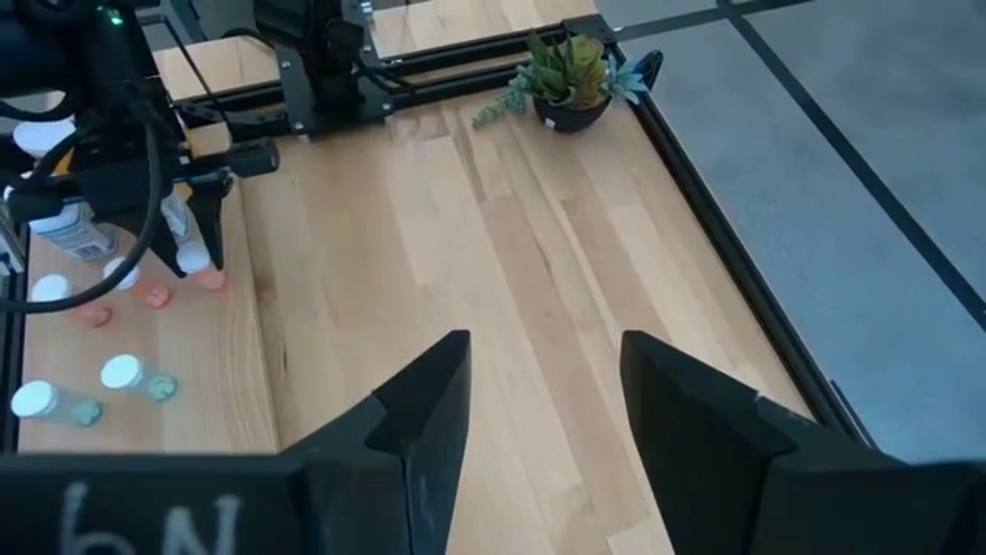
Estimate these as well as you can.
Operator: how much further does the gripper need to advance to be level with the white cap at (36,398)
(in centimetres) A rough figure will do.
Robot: 21 centimetres.
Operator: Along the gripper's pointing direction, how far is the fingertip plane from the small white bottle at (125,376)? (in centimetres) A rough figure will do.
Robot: 22 centimetres.
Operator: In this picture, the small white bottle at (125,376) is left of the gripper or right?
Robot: Left.
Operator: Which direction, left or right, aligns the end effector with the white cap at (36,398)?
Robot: Left.
